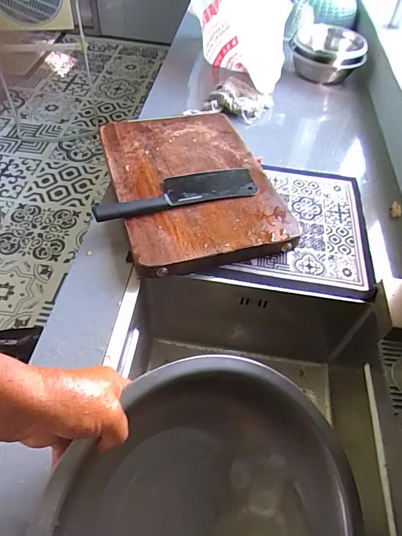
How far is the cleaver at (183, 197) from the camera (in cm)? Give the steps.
Endpoints: (91, 208), (253, 180)
True size ≈ 28.1 cm
Size in pixels = √((253 − 91)² + (208 − 180)²) = 164 px
Focal length ≈ 380 px
Distance = focal length × true size ÷ size in pixels = 380 × 28.1 ÷ 164 = 65.1 cm
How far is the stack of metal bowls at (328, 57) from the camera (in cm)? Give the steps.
Endpoints: (291, 49), (367, 49)
True size ≈ 20.8 cm
Size in pixels = 367 − 291 = 76 px
Distance = focal length × true size ÷ size in pixels = 380 × 20.8 ÷ 76 = 104.0 cm
